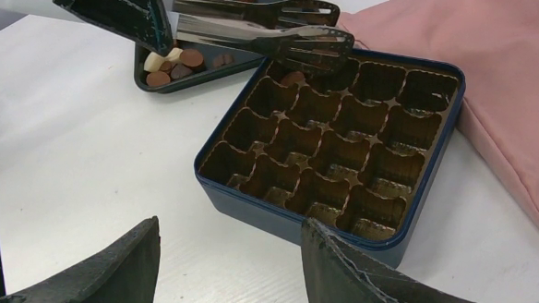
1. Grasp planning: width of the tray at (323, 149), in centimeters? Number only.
18.8
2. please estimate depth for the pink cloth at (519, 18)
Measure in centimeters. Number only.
37.2
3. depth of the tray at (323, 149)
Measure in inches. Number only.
13.8
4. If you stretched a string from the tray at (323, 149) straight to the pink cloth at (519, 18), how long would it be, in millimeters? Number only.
229
